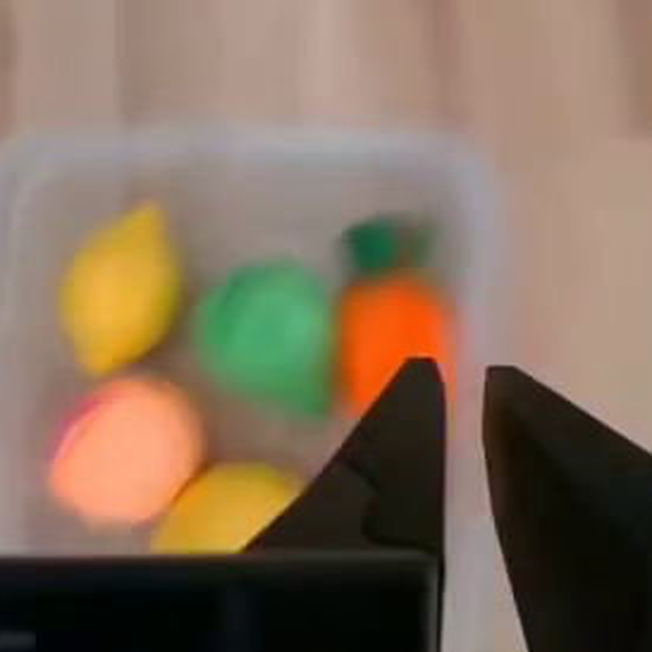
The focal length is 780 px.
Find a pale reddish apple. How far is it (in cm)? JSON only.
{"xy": [125, 440], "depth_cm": 25.5}
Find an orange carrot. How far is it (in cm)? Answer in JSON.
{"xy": [385, 335], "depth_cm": 26.4}
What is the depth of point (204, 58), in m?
0.315
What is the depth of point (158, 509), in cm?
26.5
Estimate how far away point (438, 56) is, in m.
0.311
